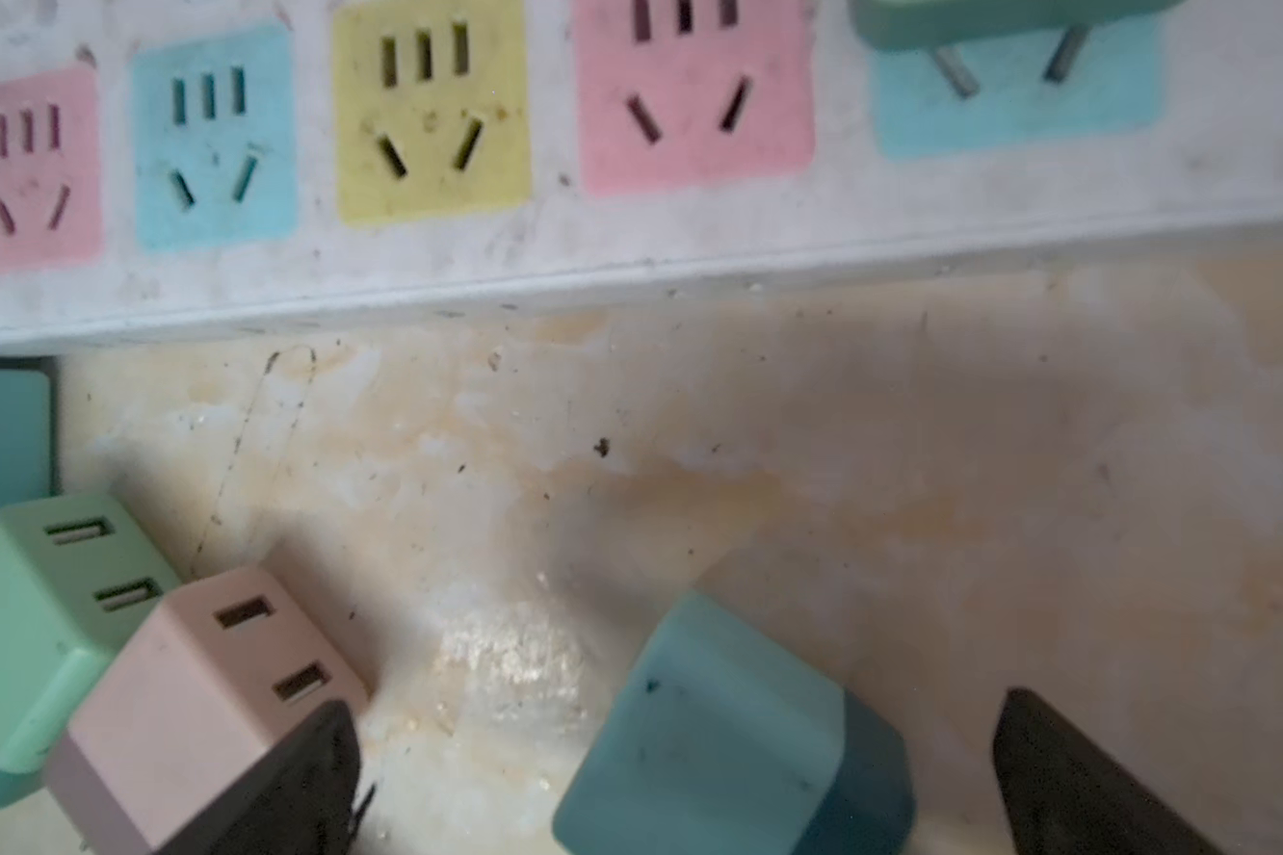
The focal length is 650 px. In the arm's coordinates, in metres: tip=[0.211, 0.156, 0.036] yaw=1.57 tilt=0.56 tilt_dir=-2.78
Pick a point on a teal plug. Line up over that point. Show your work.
Teal plug: pixel (737, 808)
Where the gripper would land: (677, 723)
Gap right in the picture ≈ 0.010 m
Gap up in the picture ≈ -0.011 m
Picture right, in the arm's axes = (cos(yaw), sin(yaw)) = (cos(1.57), sin(1.57)) = (0.001, 1.000)
Picture up, in the arm's axes = (-sin(yaw), cos(yaw)) = (-1.000, 0.001)
Move = gap right · picture right + gap up · picture up = 0.010 · (0.001, 1.000) + (-0.011) · (-1.000, 0.001) = (0.011, 0.010) m
Target = tip + move = (0.211, 0.156) + (0.011, 0.010) = (0.222, 0.166) m
Length of the move = √(0.011² + 0.010²) = 0.015 m
Lined up before the move (within 0.02 m)? 0.015 < 0.02, so yes
